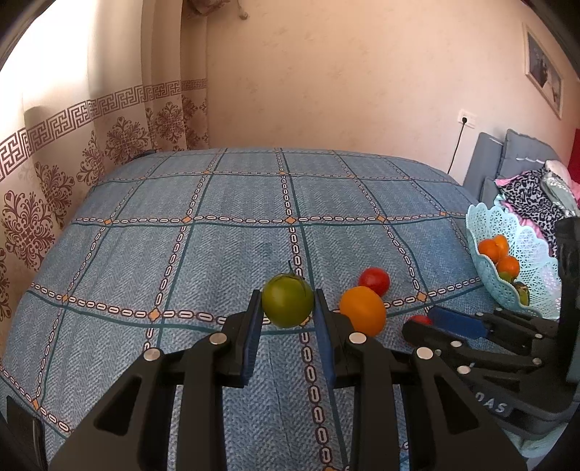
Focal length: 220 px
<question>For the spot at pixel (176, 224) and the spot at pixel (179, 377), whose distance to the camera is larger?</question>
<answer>The spot at pixel (176, 224)</answer>
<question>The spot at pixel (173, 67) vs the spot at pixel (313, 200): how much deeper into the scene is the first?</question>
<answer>17 cm</answer>
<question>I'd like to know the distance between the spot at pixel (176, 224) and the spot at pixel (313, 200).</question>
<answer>18 cm</answer>
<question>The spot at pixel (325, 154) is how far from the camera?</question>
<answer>47 cm</answer>
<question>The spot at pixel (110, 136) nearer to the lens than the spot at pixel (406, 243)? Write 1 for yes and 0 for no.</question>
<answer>0</answer>
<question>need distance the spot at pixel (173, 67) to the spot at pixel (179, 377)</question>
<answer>79 cm</answer>
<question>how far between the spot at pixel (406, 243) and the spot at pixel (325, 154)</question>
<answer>30 cm</answer>
